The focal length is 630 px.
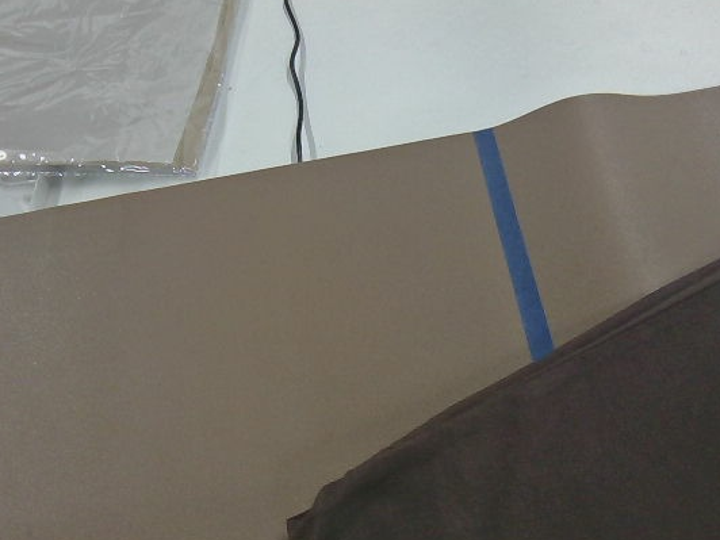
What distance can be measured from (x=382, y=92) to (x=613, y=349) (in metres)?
0.306

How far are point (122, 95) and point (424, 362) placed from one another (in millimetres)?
375

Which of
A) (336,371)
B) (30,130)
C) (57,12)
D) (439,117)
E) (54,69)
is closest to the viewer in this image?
(336,371)

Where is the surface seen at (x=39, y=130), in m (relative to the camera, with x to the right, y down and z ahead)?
(-0.252, -0.110, 0.507)

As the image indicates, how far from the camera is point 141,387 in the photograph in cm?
28.6

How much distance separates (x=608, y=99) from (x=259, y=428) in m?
0.237

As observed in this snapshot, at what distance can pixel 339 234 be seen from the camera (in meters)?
0.310

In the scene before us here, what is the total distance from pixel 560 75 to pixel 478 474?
1.136 ft

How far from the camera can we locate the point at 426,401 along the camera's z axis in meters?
0.262

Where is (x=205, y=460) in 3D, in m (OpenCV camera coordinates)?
(-0.065, 0.080, 0.265)

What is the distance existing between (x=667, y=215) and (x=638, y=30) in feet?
0.899

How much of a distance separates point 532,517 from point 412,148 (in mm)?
188

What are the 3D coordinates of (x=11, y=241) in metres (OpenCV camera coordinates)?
(-0.184, -0.015, 0.339)

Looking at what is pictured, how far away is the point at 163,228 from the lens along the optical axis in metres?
0.329

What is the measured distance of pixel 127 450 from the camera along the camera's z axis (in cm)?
27.2

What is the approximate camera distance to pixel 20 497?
10.58 inches

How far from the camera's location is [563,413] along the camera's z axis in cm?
25.0

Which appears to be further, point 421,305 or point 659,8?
point 659,8

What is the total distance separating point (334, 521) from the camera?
24.1 centimetres

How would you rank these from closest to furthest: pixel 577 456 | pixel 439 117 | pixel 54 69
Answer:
1. pixel 577 456
2. pixel 439 117
3. pixel 54 69

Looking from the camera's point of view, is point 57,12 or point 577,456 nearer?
point 577,456

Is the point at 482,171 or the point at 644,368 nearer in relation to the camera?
the point at 644,368

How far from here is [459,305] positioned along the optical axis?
0.922 feet
